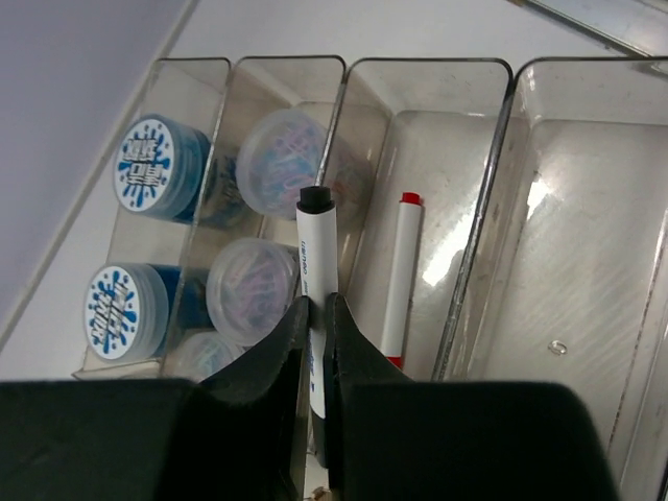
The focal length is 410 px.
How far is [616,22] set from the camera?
20.7cm

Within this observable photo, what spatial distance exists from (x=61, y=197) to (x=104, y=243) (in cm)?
10.1

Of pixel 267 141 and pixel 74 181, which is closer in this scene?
pixel 267 141

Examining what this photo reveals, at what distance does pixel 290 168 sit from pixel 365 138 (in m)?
0.049

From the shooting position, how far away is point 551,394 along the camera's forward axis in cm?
3.3

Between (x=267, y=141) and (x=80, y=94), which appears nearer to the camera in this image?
(x=267, y=141)

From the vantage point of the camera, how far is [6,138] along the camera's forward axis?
0.368 metres

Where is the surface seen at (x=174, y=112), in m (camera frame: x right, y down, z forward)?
(-0.113, -0.099, 0.288)

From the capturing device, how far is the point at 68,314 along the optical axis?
0.407m

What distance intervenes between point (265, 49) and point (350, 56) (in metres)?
0.079

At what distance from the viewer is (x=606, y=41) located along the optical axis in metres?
0.204

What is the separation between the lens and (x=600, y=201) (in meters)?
0.195

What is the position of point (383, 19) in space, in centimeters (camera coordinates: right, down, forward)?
(3.1, -15.2, 26.6)

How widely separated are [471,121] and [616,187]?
7.9cm

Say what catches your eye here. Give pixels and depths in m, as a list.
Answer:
- organiser tray [428, 65]: 0.183 m
- red-capped pen [400, 277]: 0.237 m

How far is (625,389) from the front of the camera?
3.4 centimetres

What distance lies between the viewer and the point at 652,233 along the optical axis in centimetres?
18.4

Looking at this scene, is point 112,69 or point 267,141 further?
point 112,69
